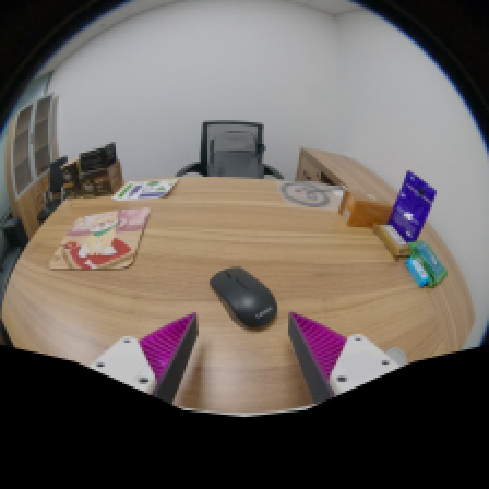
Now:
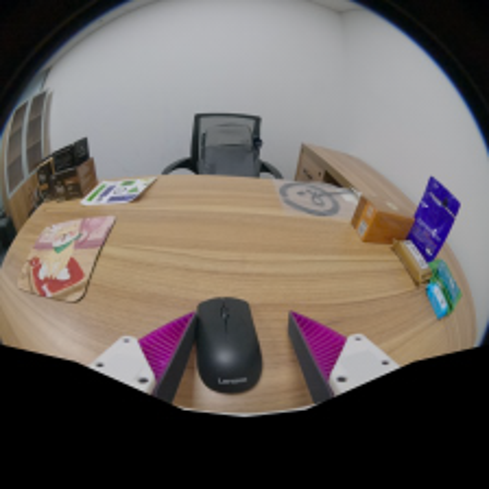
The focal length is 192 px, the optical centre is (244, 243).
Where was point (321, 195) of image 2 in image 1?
[315, 191]
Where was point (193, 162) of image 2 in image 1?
[202, 166]
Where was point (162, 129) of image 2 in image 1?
[170, 136]
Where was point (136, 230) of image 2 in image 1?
[171, 217]
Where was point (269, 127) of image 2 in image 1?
[271, 133]
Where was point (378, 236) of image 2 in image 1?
[360, 221]
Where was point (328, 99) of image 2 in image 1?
[325, 104]
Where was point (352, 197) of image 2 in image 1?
[341, 192]
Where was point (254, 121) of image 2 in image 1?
[257, 127]
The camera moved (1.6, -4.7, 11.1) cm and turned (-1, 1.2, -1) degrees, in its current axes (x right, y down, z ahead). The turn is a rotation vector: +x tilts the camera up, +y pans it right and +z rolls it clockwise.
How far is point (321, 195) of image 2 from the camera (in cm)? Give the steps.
Match in image 1: (315, 191)
Lens distortion: too large to triangulate
Depth ≈ 46.8 cm
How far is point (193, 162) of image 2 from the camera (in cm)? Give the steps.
Match in image 1: (202, 166)
Lens distortion: too large to triangulate
Depth ≈ 107.4 cm
